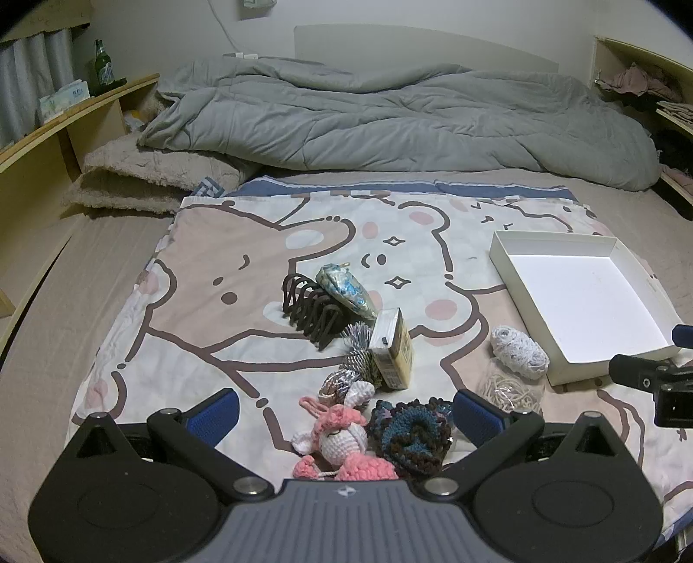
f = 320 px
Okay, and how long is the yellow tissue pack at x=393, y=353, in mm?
Maybe 88 mm.

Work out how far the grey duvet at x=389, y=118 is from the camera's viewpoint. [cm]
Close to 77 cm.

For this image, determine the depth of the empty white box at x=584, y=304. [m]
Around 0.42 m.

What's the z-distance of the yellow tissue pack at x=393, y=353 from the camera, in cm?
30 cm or so.

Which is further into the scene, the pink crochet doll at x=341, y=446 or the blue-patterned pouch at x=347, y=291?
The blue-patterned pouch sits farther back.

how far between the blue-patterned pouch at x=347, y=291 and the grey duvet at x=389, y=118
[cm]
67 cm or so.

